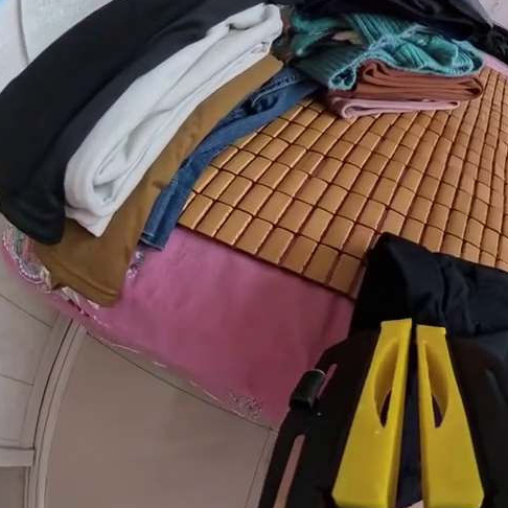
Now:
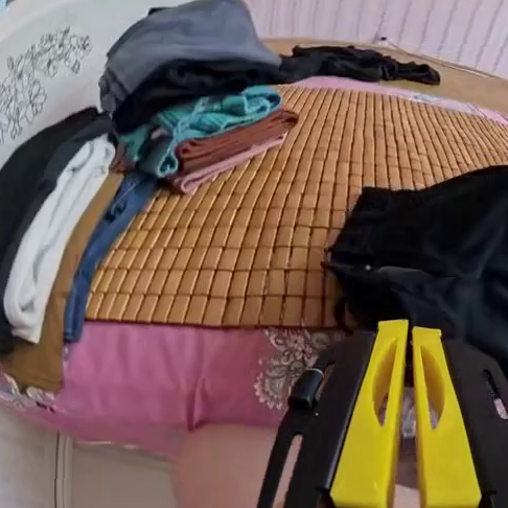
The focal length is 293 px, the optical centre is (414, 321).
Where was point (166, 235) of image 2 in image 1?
[313, 160]
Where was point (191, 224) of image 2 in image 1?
[348, 159]
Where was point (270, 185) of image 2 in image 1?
[440, 153]
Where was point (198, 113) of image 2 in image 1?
[402, 38]
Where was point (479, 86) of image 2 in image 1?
out of view
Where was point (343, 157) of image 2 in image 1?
out of view
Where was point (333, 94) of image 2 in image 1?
[497, 77]
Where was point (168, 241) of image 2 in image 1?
[315, 169]
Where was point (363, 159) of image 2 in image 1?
out of view
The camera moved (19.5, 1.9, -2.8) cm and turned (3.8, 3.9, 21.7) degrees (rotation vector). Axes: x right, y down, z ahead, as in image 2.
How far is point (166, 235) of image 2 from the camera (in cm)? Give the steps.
Same point in image 1: (313, 160)
Lens distortion: too large to triangulate
Depth by eye ≈ 38.5 cm
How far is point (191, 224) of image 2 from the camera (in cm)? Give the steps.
Same point in image 1: (348, 159)
Lens distortion: too large to triangulate
Depth by eye ≈ 40.9 cm
